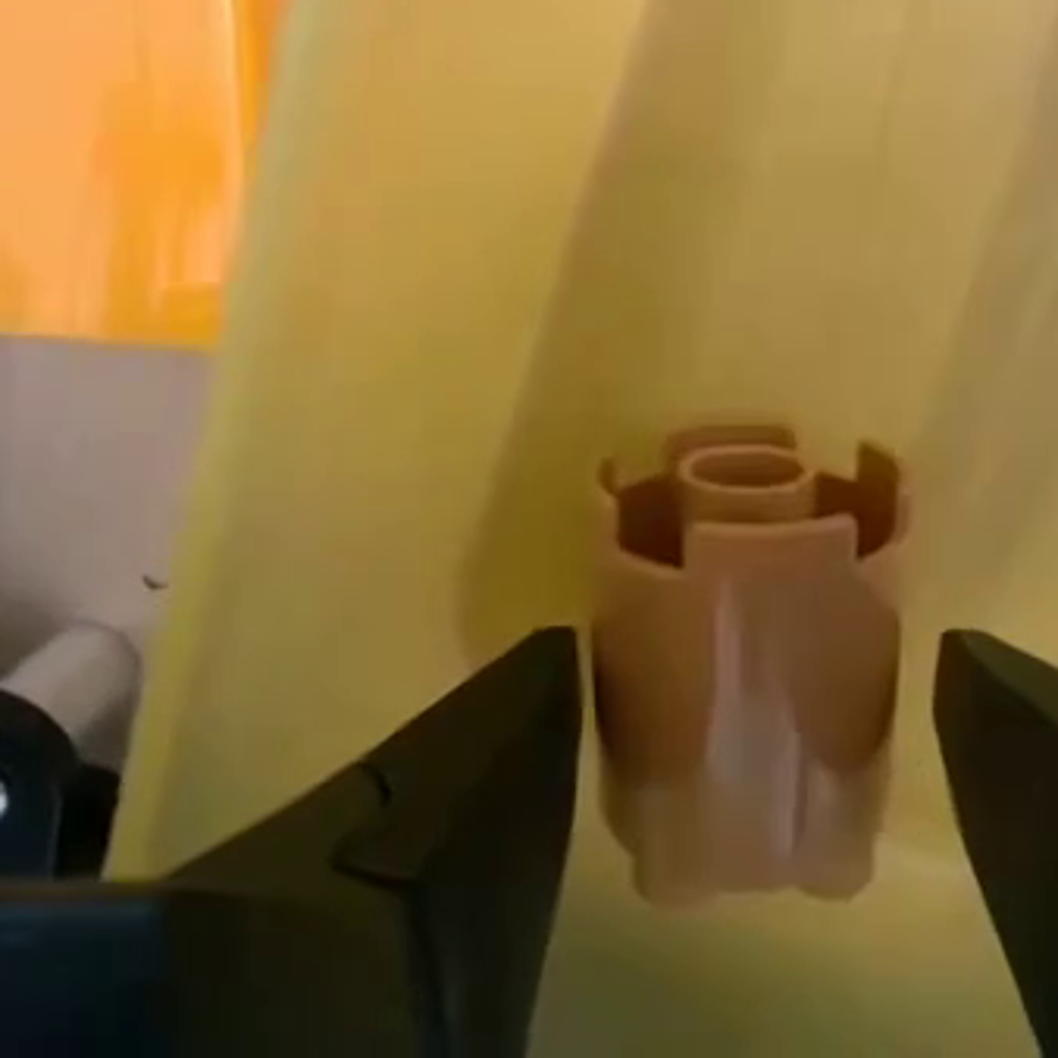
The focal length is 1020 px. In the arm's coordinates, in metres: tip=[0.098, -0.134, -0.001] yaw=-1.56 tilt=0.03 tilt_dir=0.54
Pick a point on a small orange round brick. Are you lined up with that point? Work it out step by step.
Small orange round brick: at (749, 668)
Where the gripper would land: (770, 681)
Gap right in the image ≈ -0.003 m
Gap up in the image ≈ 0.009 m
Image right, in the arm's axes = (cos(yaw), sin(yaw)) = (cos(-1.56), sin(-1.56)) = (0.011, -1.000)
Image up, in the arm's axes = (-sin(yaw), cos(yaw)) = (1.000, 0.011)
Move = gap right × image right + gap up × image up = -0.003 × (0.011, -1.000) + 0.009 × (1.000, 0.011) = (0.009, 0.003) m
Target = tip + move = (0.098, -0.134) + (0.009, 0.003) = (0.107, -0.131) m
Distance to move = √(0.009² + 0.003²) = 0.009 m
Lined up (within 0.02 m)? 0.009 < 0.02, so yes
